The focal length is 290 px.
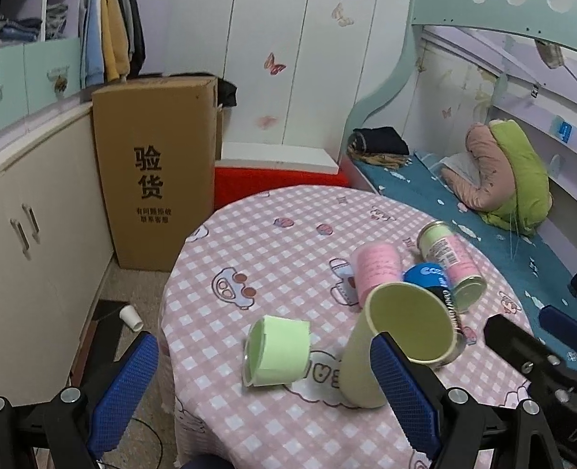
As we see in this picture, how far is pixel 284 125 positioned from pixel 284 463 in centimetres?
175.0

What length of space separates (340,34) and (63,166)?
1560mm

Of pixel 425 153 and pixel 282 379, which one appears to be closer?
pixel 282 379

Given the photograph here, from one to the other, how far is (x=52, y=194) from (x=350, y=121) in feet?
5.355

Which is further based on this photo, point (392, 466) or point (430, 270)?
point (430, 270)

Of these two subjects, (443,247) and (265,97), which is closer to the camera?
(443,247)

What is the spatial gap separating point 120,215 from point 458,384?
1.253 metres

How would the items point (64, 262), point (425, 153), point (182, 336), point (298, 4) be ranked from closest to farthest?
point (182, 336) → point (64, 262) → point (298, 4) → point (425, 153)

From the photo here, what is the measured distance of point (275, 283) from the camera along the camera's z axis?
359 mm

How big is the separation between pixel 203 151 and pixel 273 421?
96.4 cm

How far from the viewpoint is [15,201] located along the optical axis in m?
0.478

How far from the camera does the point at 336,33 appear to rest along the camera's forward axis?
1.400 m

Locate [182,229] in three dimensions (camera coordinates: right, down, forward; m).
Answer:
(-0.445, -0.027, 1.176)

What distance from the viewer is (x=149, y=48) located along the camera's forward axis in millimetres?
1207

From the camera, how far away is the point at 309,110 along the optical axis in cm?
168.0

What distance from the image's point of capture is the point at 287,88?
1.578 m

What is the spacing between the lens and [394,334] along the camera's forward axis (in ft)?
0.812

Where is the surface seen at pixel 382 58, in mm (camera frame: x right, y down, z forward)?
(602, -1090, 1511)

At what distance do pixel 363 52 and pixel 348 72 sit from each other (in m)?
0.172

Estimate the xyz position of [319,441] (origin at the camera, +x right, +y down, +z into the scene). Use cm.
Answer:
(3.1, 17.6, 20.5)

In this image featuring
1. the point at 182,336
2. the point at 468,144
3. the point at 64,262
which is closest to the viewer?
the point at 182,336

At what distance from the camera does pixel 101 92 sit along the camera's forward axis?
0.780 m

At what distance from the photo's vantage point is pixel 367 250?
13.93 inches
